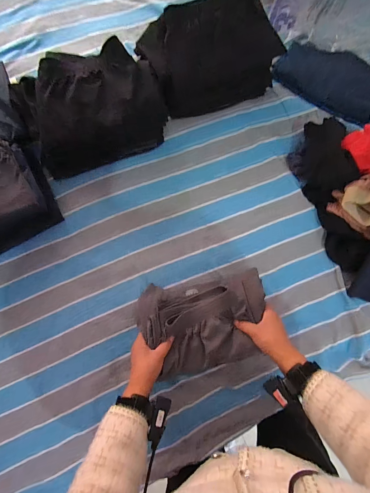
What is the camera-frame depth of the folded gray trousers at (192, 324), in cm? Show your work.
Opposite edges: (136, 326), (265, 305)
Real size across the line of sight ≈ 28.8 cm
Apparent size = √((265 - 136)² + (326 - 305)²) = 131 px
Focal length ≈ 260 px
Depth = focal length × real size / apparent size = 260 × 28.8 / 131 = 57.2 cm
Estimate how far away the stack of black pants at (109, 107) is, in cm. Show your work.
Opposite edges: (37, 128), (162, 97)
Real size across the line of sight ≈ 31.8 cm
Apparent size = √((162 - 37)² + (128 - 97)²) = 129 px
Depth = focal length × real size / apparent size = 260 × 31.8 / 129 = 64.1 cm
